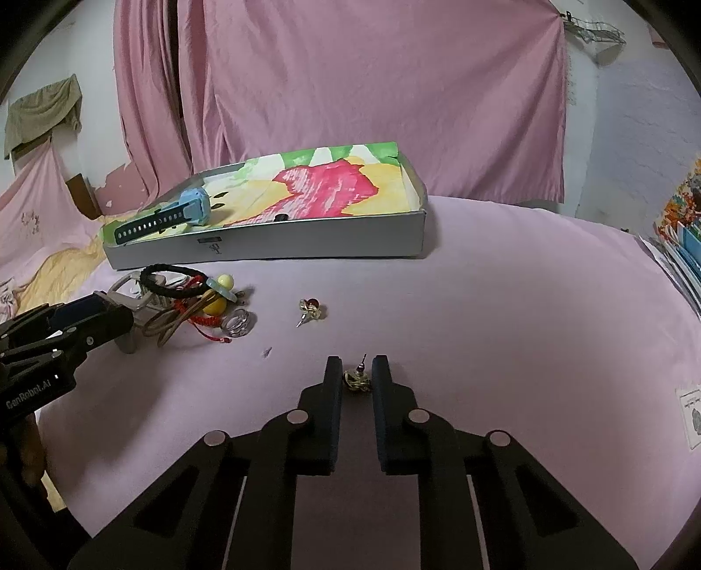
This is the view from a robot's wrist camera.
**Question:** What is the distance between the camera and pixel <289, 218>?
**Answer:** 25.4 centimetres

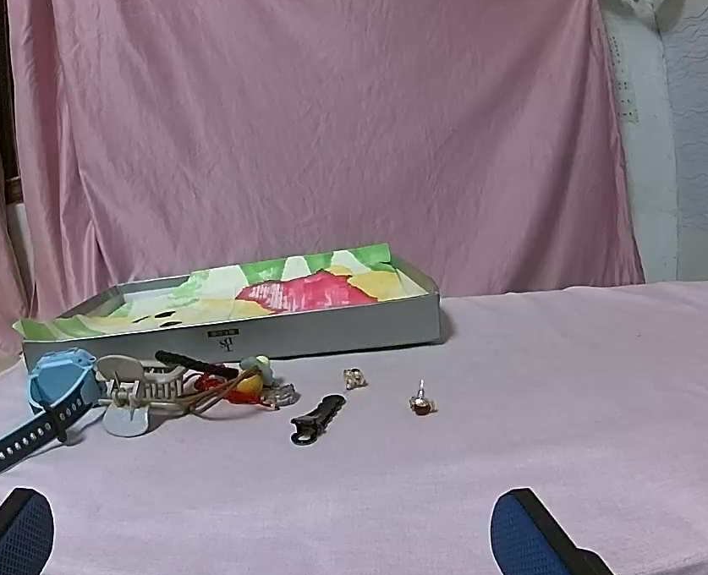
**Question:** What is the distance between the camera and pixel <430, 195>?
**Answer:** 121.9 centimetres

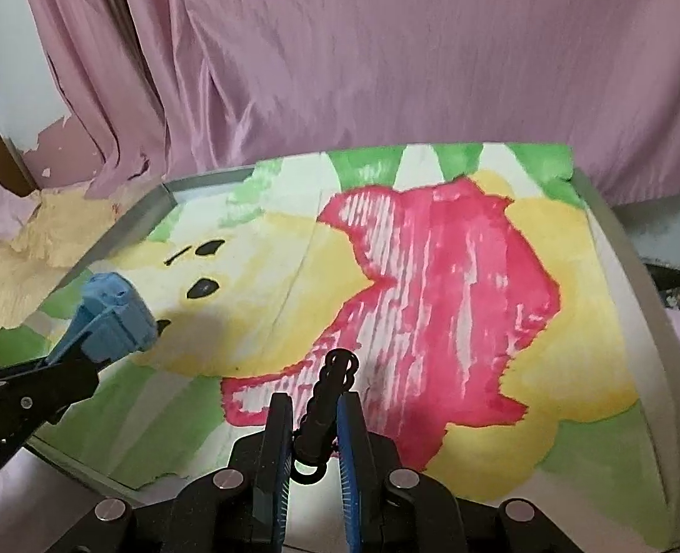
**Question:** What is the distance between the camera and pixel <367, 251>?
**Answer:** 23.5 centimetres

